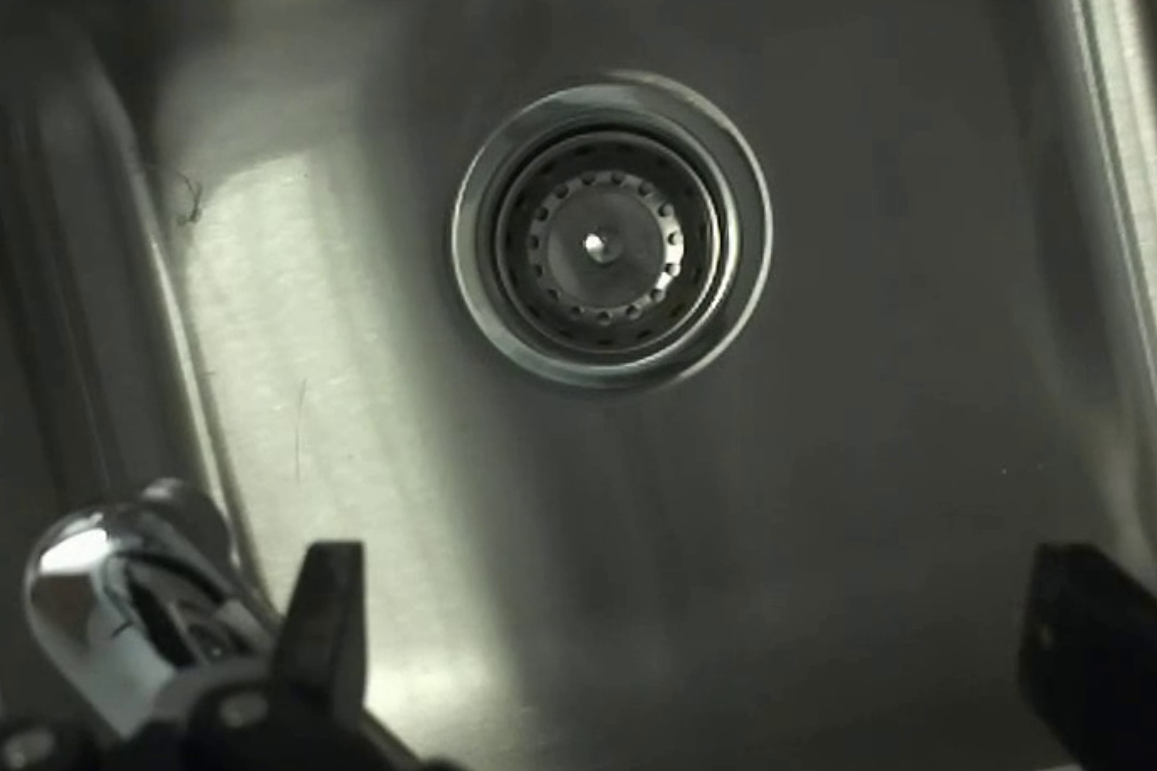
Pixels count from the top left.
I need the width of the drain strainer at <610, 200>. approximately 11.4 cm
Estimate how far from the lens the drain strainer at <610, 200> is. approximately 46.4 cm
